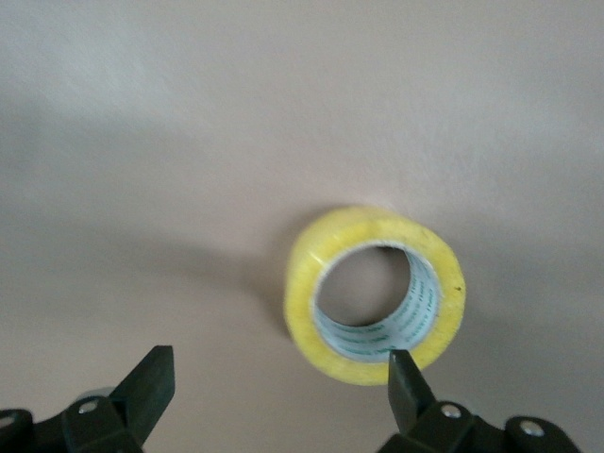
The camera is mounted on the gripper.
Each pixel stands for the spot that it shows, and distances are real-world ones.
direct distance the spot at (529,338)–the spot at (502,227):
9.3 cm
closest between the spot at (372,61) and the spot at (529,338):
the spot at (372,61)
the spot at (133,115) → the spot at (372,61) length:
15.7 cm
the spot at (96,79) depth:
22.7 cm
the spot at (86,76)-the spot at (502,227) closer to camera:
the spot at (86,76)
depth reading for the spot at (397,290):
26.8 cm
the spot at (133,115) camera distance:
23.3 cm
